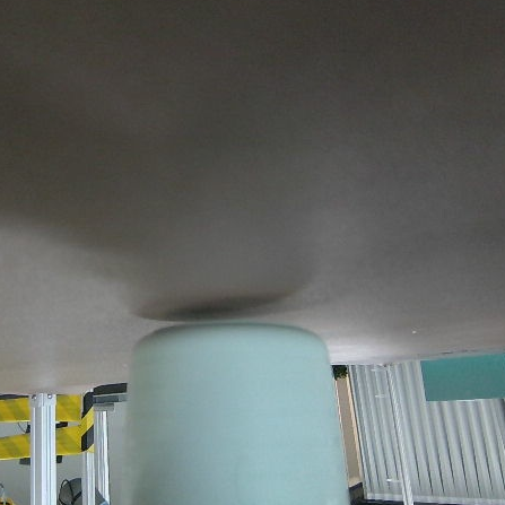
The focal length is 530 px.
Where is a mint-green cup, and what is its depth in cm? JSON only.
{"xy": [229, 424], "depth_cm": 10.8}
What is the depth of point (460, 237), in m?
0.090
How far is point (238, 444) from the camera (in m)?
0.107
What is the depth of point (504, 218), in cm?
8.1
